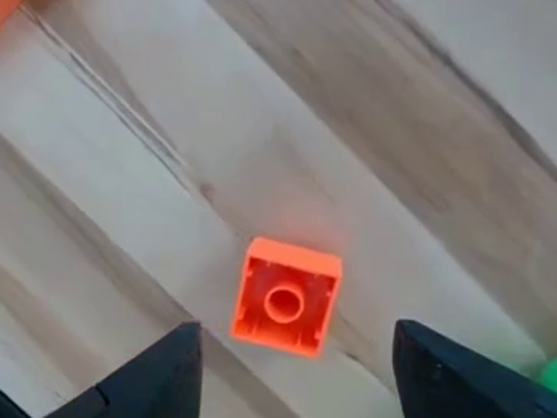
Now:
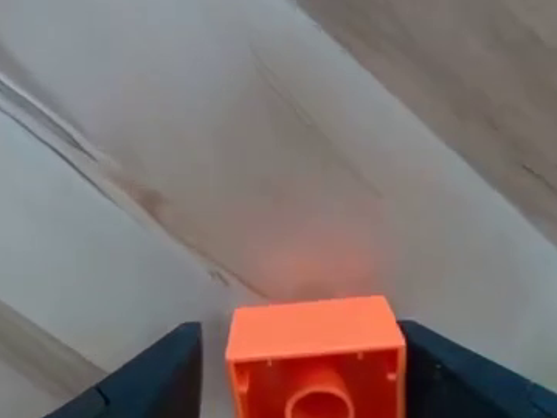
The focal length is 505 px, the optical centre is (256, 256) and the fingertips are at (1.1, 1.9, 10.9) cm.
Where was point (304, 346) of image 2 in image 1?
[287, 261]
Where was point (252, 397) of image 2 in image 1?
[251, 281]
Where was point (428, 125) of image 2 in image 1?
[366, 164]
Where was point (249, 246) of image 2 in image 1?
[259, 217]
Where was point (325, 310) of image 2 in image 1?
[301, 251]
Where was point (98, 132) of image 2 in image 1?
[183, 150]
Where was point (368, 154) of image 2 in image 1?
[330, 176]
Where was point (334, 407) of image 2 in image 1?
[293, 303]
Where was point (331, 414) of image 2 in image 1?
[290, 306]
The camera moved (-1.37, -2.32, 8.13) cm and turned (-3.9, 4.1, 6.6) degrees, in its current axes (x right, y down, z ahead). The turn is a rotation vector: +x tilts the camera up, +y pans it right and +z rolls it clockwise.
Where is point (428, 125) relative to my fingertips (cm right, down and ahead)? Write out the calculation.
Same point in image 1: (366, 164)
Lens distortion: small
Without the rotation = (366, 164) rotated by (3.9, -4.1, -6.6) degrees = (317, 119)
Disparity in x = 317 - 428 = -111 px
Pixels from centre = 317 - 256 = 61 px
Depth = (focal length * move right - pixels from centre * move ahead) / disparity = (505 * (-1.37) - 61 * 8.13) / (-111) = (-691.85 - 495.93) / (-111) = -1187.78 / (-111) = 10.7 cm
Right of the camera = (x - centre x) * depth / focal length = (428 - 256) * 10.7 / 505 = 3.6 cm
Down from the camera = (y - centre y) * depth / focal length = (125 - 256) * 10.7 / 505 = -2.8 cm
From the fingertips = (right, down, depth) - fingertips = (3.6, -2.8, 10.7) - (1.1, 1.9, 10.9) = (2.5, -4.7, -0.2) cm
If I closed now, would that point be between the fingertips? no
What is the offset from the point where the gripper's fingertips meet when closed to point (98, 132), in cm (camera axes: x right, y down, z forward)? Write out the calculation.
Same point in image 1: (183, 150)
Lens distortion: small
Without the rotation = (183, 150) rotated by (3.9, -4.1, -6.6) degrees = (130, 123)
Disparity in x = 130 - 98 = 32 px
Pixels from centre = 130 - 256 = -126 px
Depth = (focal length * move right - pixels from centre * move ahead) / disparity = (505 * (-1.37) - (-126) * 8.13) / 32 = (-691.85 - (-1024.38)) / 32 = 332.53 / 32 = 10.4 cm
Right of the camera = (x - centre x) * depth / focal length = (98 - 256) * 10.4 / 505 = -3.3 cm
Down from the camera = (y - centre y) * depth / focal length = (132 - 256) * 10.4 / 505 = -2.6 cm
From the fingertips = (right, down, depth) - fingertips = (-3.3, -2.6, 10.4) - (1.1, 1.9, 10.9) = (-4.4, -4.5, -0.5) cm
If I closed now, would that point be between the fingertips? no
